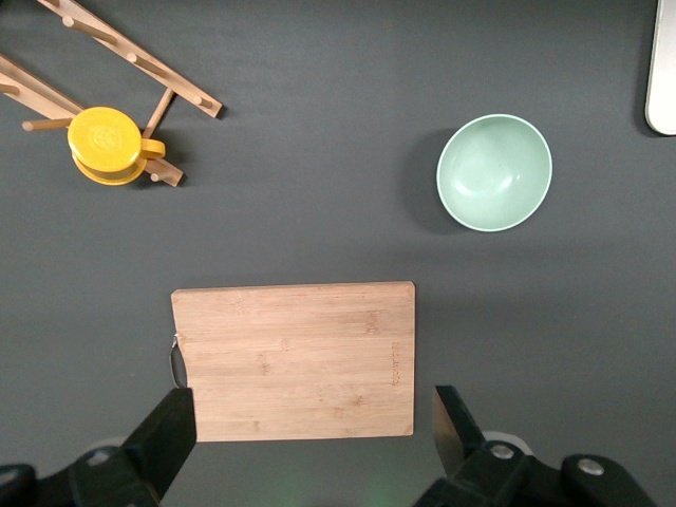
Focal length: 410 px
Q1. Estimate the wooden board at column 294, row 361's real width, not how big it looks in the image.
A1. 32.3 cm

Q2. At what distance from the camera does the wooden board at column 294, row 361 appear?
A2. 58.1 cm

